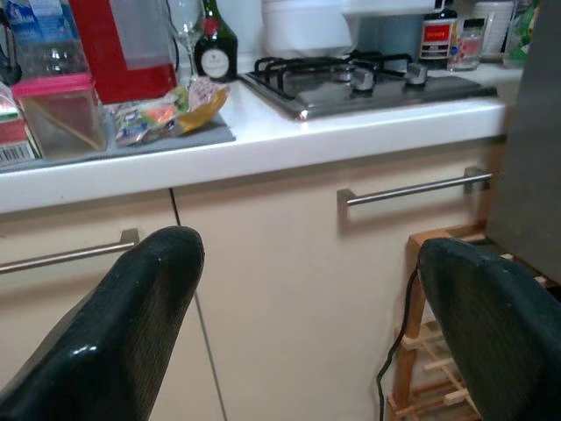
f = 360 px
Q: Between the cream cabinet doors at (x=289, y=290) and point (x=258, y=284), what's the distance?
A: 4.5 cm
Q: depth of point (x=365, y=388) relative to point (x=353, y=106), how much more
A: 18.9 cm
Q: Could you check if the cream cabinet doors at (x=289, y=290) is closer to the camera than 70 cm?
A: yep
Q: Point (x=188, y=109) nearer to the lens than point (x=475, y=261)?
A: nope
Q: camera distance: point (x=258, y=284) less than point (x=399, y=339)?
A: yep
